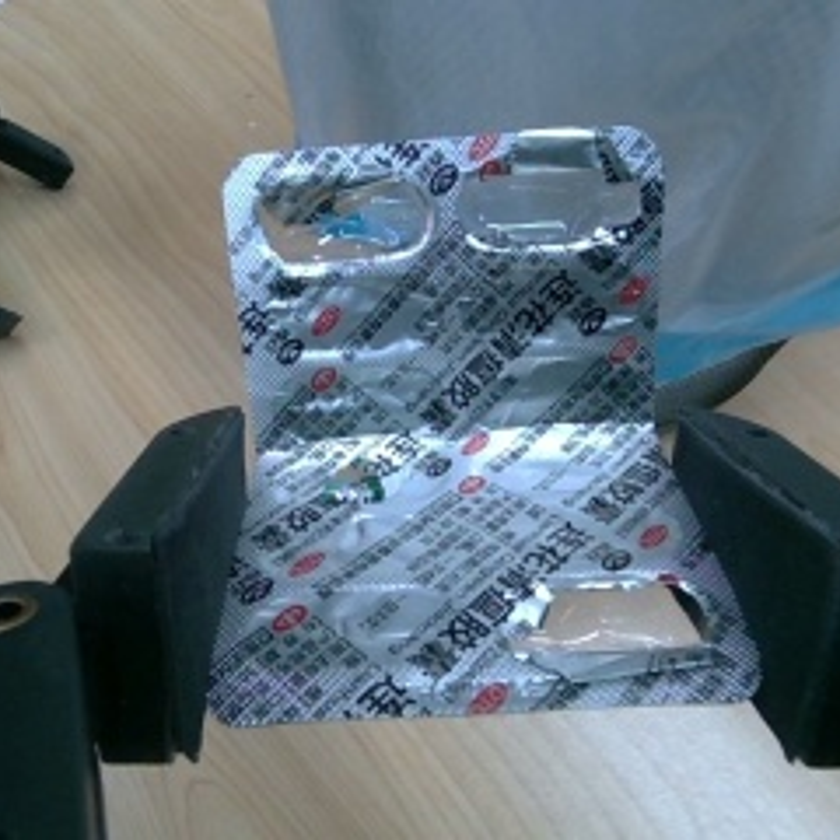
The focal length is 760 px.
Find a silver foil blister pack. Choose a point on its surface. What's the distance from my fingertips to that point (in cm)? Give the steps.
Where the fingertips would meet: pixel (451, 463), depth ~ 11.2 cm
Silver foil blister pack: pixel (470, 516), depth ~ 9.6 cm
Forward = object depth - fingertip depth = 9.6 - 11.2 = -1.6 cm
Right of the fingertips ~ 0.1 cm
Down from the fingertips ~ 0.6 cm
Distance = sqrt(forward**2 + right**2 + down**2) = sqrt((-1.6)**2 + 0.1**2 + 0.6**2) = 1.7 cm
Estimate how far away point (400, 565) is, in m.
0.092
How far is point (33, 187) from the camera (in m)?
0.415
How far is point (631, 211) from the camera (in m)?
0.099
